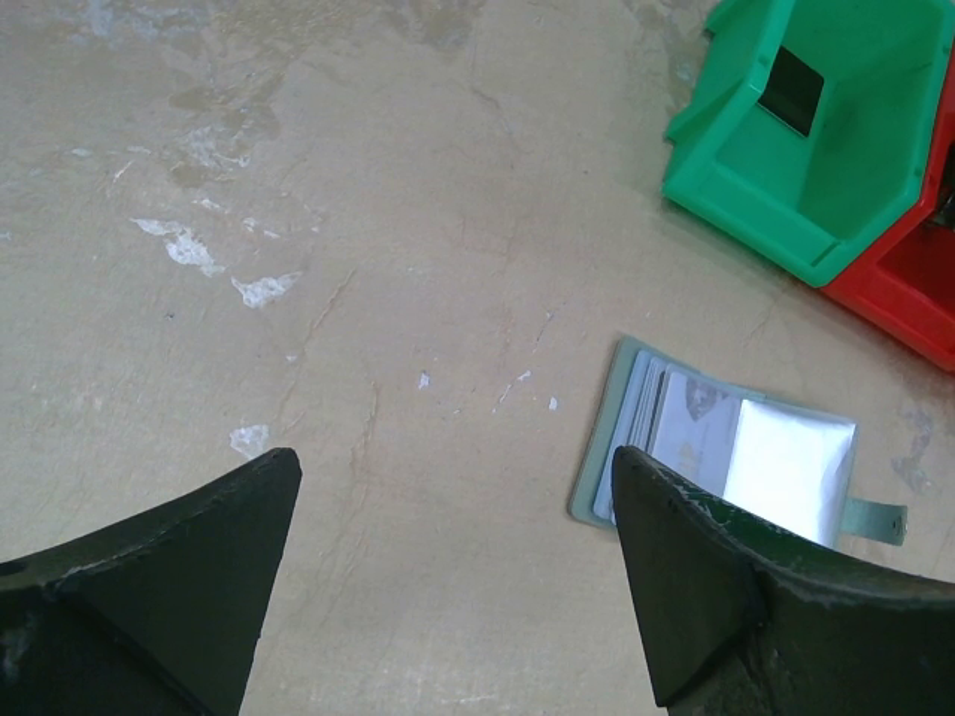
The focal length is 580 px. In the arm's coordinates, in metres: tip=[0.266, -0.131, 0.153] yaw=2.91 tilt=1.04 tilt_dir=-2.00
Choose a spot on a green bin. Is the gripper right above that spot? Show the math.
Green bin: pixel (800, 137)
Spot straight below the gripper: (372, 463)
Offset right in the image ≈ 0.283 m
Offset up in the image ≈ 0.221 m
Image right, in the arm's axes = (cos(yaw), sin(yaw)) = (cos(2.91), sin(2.91)) = (-0.973, 0.230)
Image up, in the arm's axes = (-sin(yaw), cos(yaw)) = (-0.230, -0.973)
Move = offset right * image right + offset up * image up = 0.283 * (-0.973, 0.230) + 0.221 * (-0.230, -0.973) = (-0.326, -0.150) m
Goal = tip + move = (0.266, -0.131) + (-0.326, -0.150) = (-0.060, -0.281) m
Distance to move = sqrt((-0.326)^2 + (-0.150)^2) = 0.359 m
Lined up (within 0.02 m)? 0.359 >= 0.02, so no
